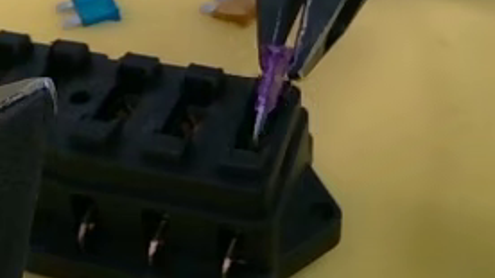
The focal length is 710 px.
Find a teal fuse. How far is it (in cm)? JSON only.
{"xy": [92, 8], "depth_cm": 23.7}
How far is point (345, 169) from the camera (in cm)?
17.3
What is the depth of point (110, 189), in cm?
13.8
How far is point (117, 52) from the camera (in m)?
0.22
